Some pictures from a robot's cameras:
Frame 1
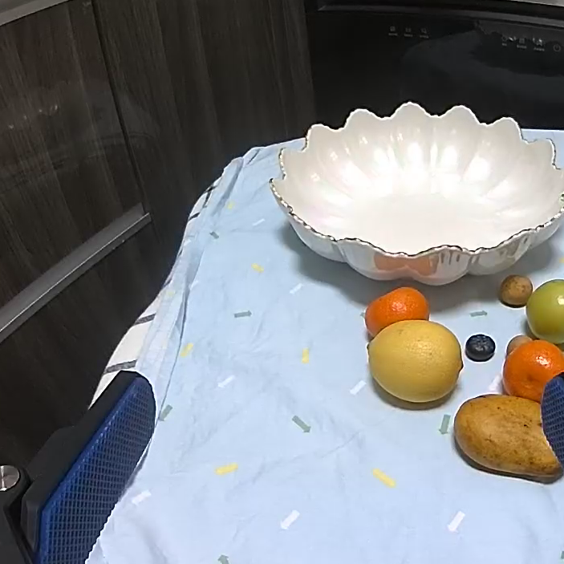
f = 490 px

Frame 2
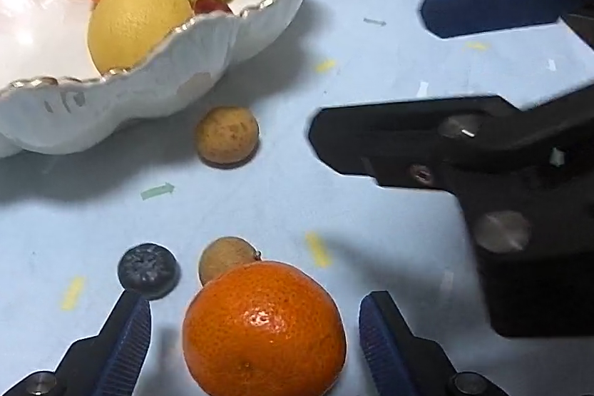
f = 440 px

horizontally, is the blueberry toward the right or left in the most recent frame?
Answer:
Left.
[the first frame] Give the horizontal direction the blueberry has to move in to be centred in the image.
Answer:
Left.
